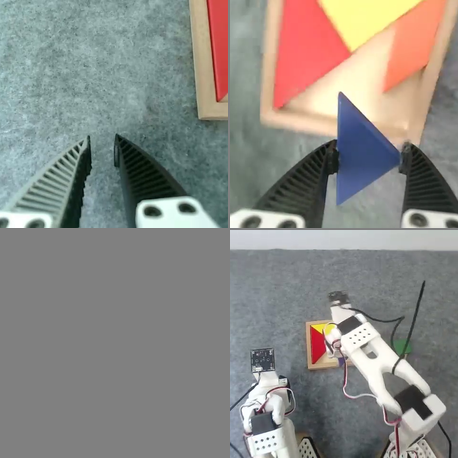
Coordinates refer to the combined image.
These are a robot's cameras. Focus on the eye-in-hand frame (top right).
Depth estimate for the square wooden tray seen at (268, 57), please. Tell me briefly.

About 15.8 centimetres.

Estimate how far from the lens the blue triangle seen at (359, 156) is. Answer in a sentence.

The depth is 12.2 centimetres.

depth of the yellow triangle seen at (363, 16)
Tell me briefly.

Somewhere near 13.9 centimetres.

How far is point (343, 144) from me, looking through this camera? Tell me briefly.

12.0 centimetres.

